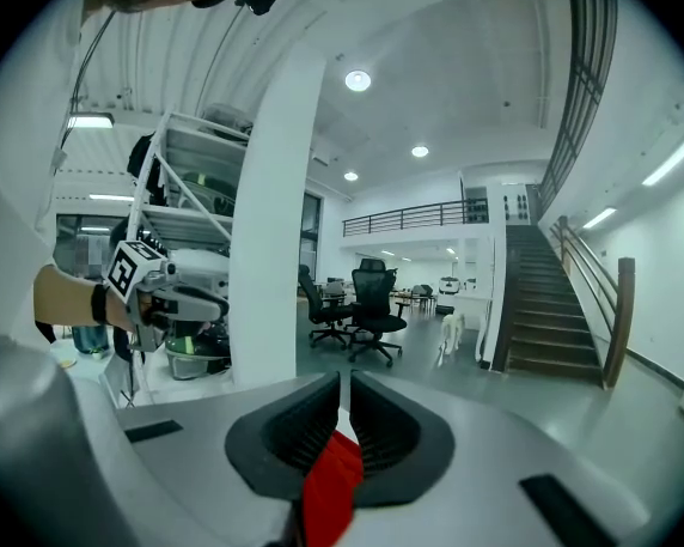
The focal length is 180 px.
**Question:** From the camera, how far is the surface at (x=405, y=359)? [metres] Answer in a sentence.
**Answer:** I'd estimate 1.88 m.

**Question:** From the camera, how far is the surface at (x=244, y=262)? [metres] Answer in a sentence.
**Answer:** I'd estimate 0.69 m.

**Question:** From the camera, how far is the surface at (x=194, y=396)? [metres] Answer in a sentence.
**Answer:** I'd estimate 0.60 m.

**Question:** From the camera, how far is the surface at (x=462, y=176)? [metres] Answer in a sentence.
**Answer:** I'd estimate 5.19 m.

